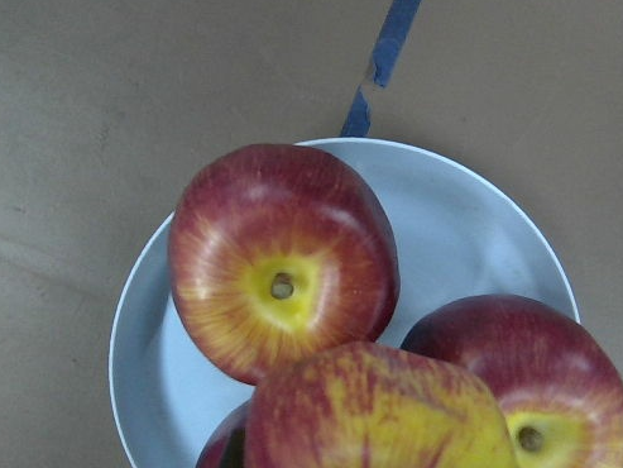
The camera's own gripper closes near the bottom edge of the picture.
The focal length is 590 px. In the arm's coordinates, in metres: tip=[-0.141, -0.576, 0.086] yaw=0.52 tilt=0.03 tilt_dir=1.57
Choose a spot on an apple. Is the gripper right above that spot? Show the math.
Apple: at (557, 387)
Spot straight below the gripper: (342, 371)
Gap right in the image ≈ 0.062 m
Gap up in the image ≈ 0.013 m (measured in the arm's xy plane; from this camera angle, the point appears below the landing spot)
Image right, in the arm's axes = (cos(yaw), sin(yaw)) = (cos(0.52), sin(0.52)) = (0.868, 0.497)
Image up, in the arm's axes = (-sin(yaw), cos(yaw)) = (-0.497, 0.868)
Move = gap right · image right + gap up · image up = 0.062 · (0.868, 0.497) + 0.013 · (-0.497, 0.868) = (0.047, 0.042) m
Target = tip + move = (-0.141, -0.576) + (0.047, 0.042) = (-0.094, -0.534) m
Distance to move = √(0.047² + 0.042²) = 0.063 m
Lined up (within 0.02 m)? 0.063 ≥ 0.02, so no
